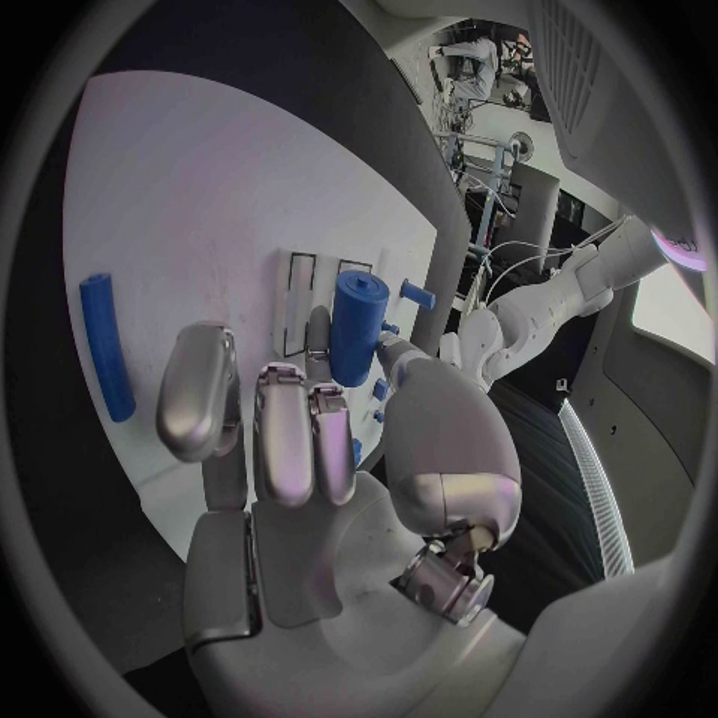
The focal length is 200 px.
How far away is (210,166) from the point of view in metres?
0.06

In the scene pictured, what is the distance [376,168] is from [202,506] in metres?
0.26

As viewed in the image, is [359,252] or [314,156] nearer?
[314,156]

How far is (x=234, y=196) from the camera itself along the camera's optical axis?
0.08m

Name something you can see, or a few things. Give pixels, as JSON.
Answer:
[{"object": "blue rod", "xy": [106, 367]}]

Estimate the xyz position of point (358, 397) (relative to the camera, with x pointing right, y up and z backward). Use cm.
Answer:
(0.6, -4.0, -25.9)

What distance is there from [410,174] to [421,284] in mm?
148

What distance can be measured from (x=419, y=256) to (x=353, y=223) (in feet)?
0.51

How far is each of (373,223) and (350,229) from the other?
0.03 metres

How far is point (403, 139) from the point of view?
0.522 ft

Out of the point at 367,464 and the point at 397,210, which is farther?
the point at 367,464

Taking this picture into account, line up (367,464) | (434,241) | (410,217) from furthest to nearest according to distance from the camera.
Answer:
1. (367,464)
2. (434,241)
3. (410,217)

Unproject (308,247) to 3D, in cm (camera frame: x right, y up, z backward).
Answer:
(-3.0, 6.0, -12.7)

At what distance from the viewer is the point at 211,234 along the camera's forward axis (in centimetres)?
7.7

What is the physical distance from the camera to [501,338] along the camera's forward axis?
29.8 cm

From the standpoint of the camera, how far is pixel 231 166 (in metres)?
0.07

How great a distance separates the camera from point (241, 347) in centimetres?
11.3

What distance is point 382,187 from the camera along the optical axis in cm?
16.2
